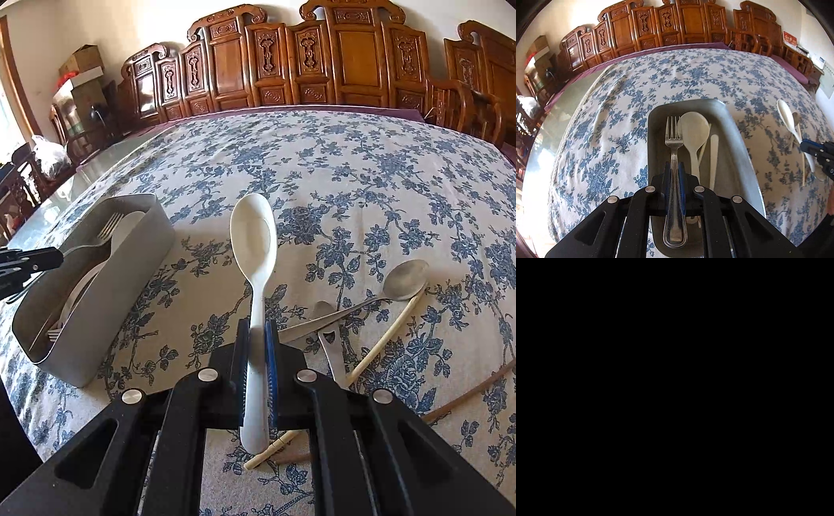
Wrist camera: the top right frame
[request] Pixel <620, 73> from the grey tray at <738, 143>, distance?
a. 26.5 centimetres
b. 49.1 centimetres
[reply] b
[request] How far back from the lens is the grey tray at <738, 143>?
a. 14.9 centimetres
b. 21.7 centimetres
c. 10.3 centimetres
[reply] a
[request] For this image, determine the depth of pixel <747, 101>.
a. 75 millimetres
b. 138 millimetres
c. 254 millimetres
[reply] c
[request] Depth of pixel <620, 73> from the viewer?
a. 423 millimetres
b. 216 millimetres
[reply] a
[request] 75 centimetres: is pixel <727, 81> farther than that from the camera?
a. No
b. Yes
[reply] a
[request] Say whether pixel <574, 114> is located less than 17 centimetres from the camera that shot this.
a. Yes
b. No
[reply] b
